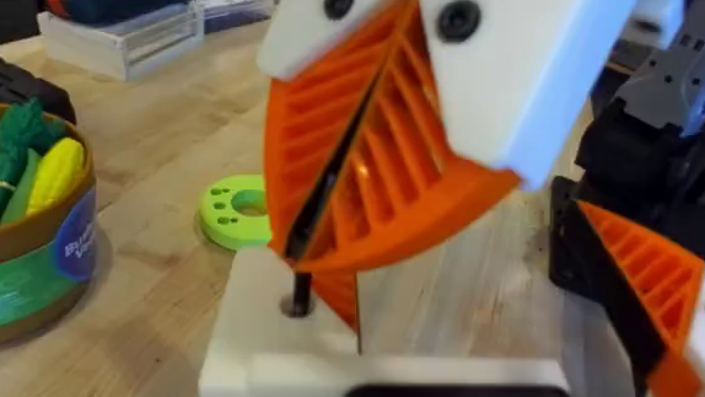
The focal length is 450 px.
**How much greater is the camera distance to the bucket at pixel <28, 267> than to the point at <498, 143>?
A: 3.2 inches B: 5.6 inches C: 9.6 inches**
B

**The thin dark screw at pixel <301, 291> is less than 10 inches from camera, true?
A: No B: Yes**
B

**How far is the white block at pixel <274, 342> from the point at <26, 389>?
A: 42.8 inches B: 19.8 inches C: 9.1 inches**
C

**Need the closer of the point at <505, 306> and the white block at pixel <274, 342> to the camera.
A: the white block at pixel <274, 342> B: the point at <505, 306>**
A

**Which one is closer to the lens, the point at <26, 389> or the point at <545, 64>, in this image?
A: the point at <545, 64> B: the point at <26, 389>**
A

